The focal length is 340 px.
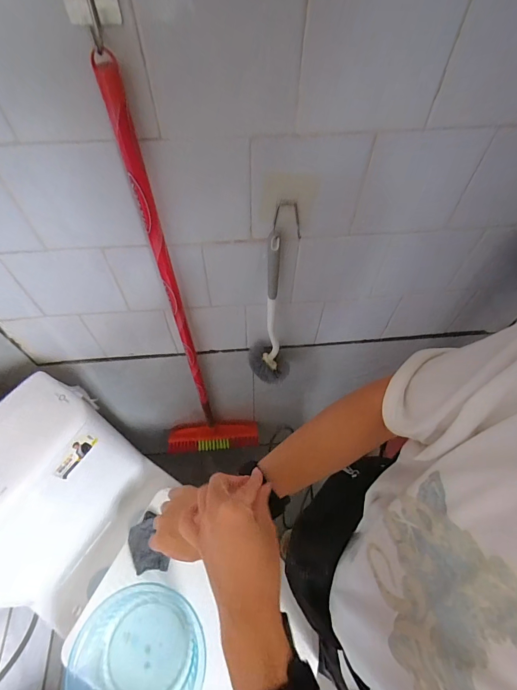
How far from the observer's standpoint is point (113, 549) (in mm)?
806

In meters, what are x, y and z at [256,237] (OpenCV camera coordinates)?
(-0.002, -0.162, 0.514)

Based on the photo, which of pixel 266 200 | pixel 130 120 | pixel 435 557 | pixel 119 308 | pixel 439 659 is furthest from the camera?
pixel 119 308

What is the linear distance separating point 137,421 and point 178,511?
2.418ft

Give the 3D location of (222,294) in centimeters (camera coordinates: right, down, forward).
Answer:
(-6.5, -9.1, 61.8)

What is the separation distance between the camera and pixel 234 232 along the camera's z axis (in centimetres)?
50.5

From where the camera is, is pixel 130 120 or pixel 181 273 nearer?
pixel 130 120

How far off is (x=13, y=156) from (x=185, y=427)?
84.0 cm

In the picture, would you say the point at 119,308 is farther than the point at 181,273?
Yes

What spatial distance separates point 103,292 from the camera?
23.04 inches

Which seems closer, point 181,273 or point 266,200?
point 266,200

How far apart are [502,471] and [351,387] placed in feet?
2.414

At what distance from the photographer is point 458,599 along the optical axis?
0.221 meters

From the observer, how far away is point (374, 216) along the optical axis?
0.504m

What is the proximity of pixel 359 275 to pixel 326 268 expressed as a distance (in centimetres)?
6.6

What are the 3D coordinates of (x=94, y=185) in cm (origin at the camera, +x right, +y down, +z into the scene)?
(-20.6, -20.0, 43.1)

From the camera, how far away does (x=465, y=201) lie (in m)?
0.495

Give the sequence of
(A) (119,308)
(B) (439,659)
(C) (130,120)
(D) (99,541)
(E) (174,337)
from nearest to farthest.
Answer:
(B) (439,659) → (C) (130,120) → (A) (119,308) → (E) (174,337) → (D) (99,541)

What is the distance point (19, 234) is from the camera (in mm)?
472

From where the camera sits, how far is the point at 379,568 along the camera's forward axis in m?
0.328

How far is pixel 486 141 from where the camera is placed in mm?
428

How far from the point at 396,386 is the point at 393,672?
8.88 inches

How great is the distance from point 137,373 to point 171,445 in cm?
35.5
